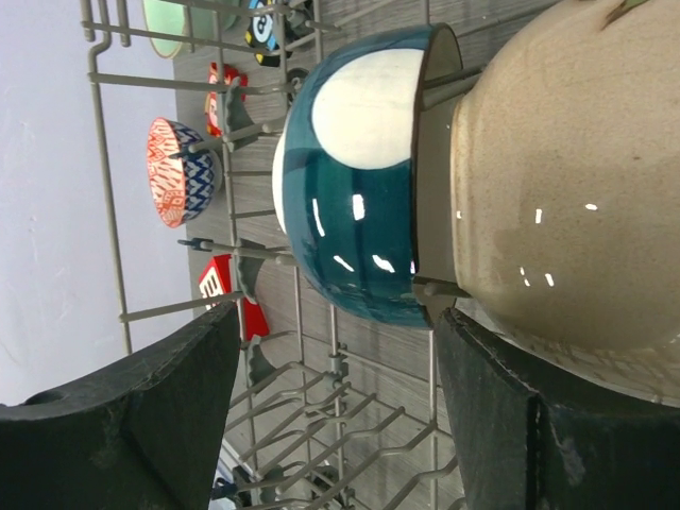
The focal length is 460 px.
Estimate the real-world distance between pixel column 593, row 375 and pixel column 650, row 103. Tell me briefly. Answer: Measured in 3D, the distance from pixel column 593, row 375 to pixel column 650, row 103 is 6.7 cm.
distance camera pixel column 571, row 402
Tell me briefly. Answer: The distance between the lens and pixel column 571, row 402 is 7.0 cm.
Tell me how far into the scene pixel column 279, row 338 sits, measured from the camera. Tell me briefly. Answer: Pixel column 279, row 338 is at a depth of 46.9 cm.
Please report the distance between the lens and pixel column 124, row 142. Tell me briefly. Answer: The estimated depth of pixel column 124, row 142 from the camera is 63.9 cm.
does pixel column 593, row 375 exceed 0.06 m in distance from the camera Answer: Yes.
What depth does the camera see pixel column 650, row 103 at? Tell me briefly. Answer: Along the camera's viewing axis, pixel column 650, row 103 is 8.8 cm out.
